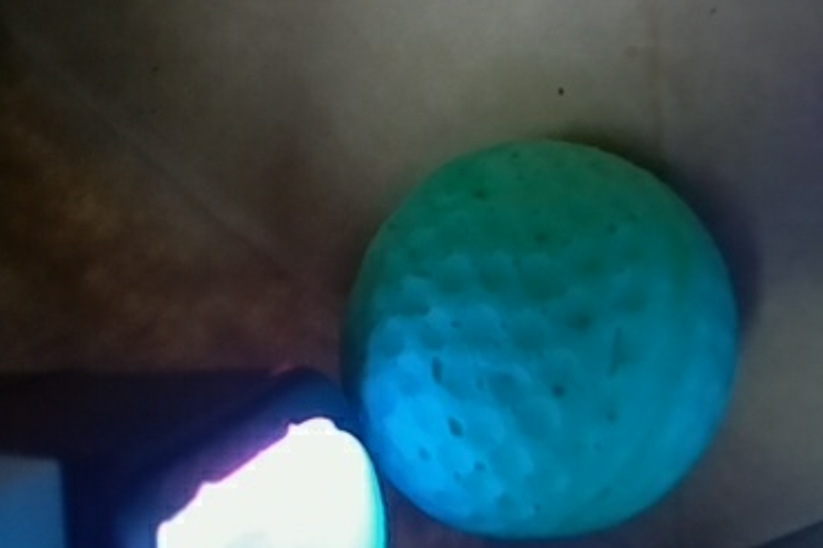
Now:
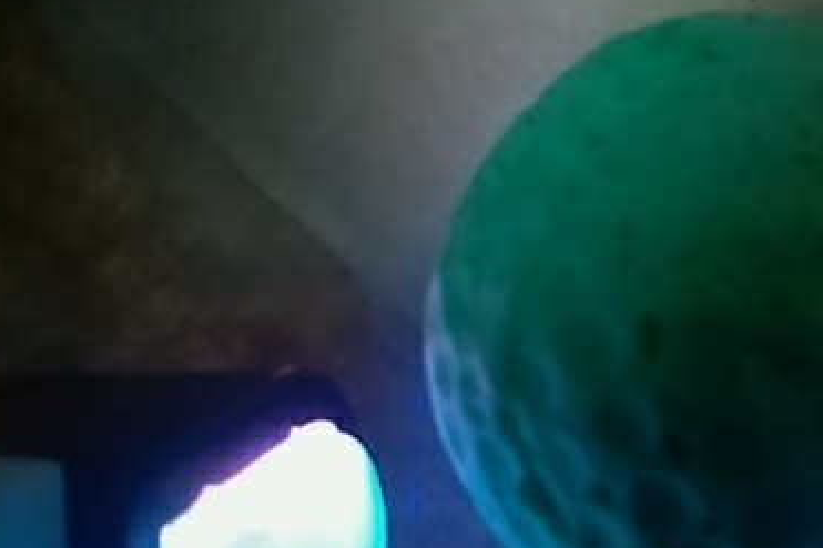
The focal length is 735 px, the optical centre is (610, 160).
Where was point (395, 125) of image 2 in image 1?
[316, 170]
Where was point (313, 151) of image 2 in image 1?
[255, 188]
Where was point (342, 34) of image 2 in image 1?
[272, 105]
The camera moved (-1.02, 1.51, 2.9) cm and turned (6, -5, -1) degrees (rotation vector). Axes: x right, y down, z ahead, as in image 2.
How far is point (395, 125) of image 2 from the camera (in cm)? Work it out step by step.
In image 1: (316, 170)
Lens distortion: small
Without the rotation = (316, 170) rotated by (-6, 5, 1) degrees = (386, 241)
Disparity in y = 241 - 125 = 116 px
Pixels from centre = 241 - 160 = 81 px
Depth = (focal length × move down - pixels from centre × move ahead) / disparity = (735 × 1.51 - 81 × 2.9) / 116 = (1109.85 - 234.9) / 116 = 874.95 / 116 = 7.5 cm
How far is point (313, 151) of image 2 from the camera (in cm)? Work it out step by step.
In image 1: (255, 188)
Lens distortion: small
Without the rotation = (255, 188) rotated by (-6, 5, 1) degrees = (327, 258)
Disparity in y = 258 - 151 = 107 px
Pixels from centre = 258 - 160 = 98 px
Depth = (focal length × move down - pixels from centre × move ahead) / disparity = (735 × 1.51 - 98 × 2.9) / 107 = (1109.85 - 284.2) / 107 = 825.65 / 107 = 7.7 cm
